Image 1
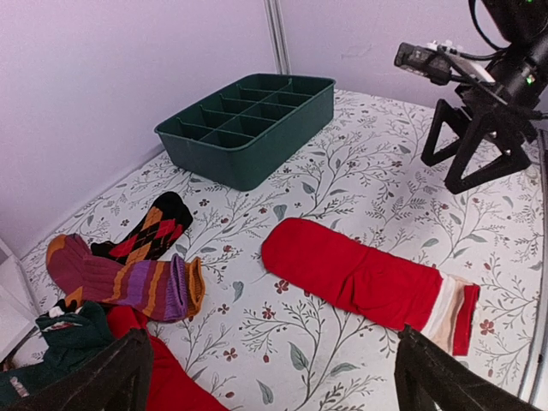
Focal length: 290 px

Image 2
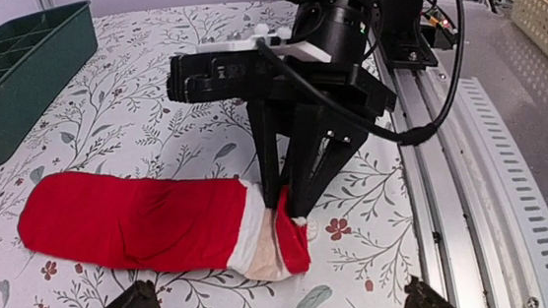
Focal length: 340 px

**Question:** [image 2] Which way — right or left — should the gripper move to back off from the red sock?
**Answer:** Right.

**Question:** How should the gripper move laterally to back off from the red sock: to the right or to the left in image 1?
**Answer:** Left.

